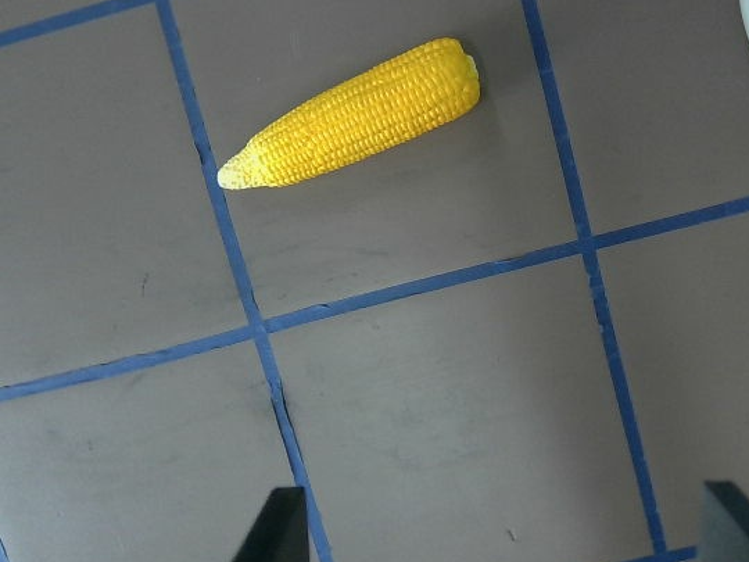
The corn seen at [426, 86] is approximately 47 mm in width.
